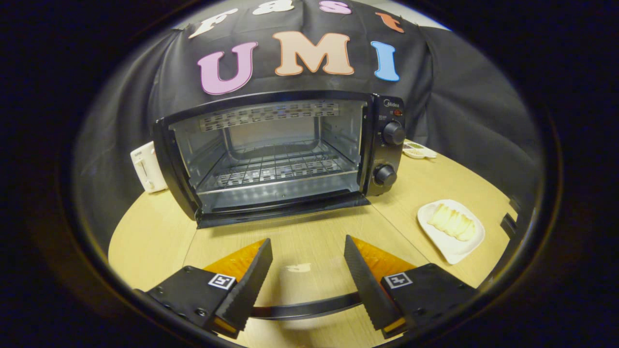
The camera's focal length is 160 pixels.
Tell me the distance from the viewpoint to pixel x=229, y=271. Give it in cm. Maybe 7.7 centimetres.
Tell me the distance from the viewpoint to pixel x=234, y=246. Give it in cm. Maybe 17.9 centimetres.
Tell me the distance from the viewpoint to pixel x=236, y=214. Give it in cm. Maybe 19.9 centimetres.
Tell me the distance from the viewpoint to pixel x=219, y=137. Give it in cm. Maybe 27.5 centimetres.
Tell me the distance from the viewpoint to pixel x=293, y=216. Give it in cm. Maybe 23.7 centimetres.
Tell me the distance from the viewpoint to pixel x=338, y=100. Give it in cm. Maybe 16.6 centimetres.
Not the pixel distance, the real one: how far is pixel x=219, y=137 from pixel x=236, y=214? Give it in cm. The distance is about 19.2 centimetres.
Pixel x=388, y=117: less than 8 centimetres from camera? No.
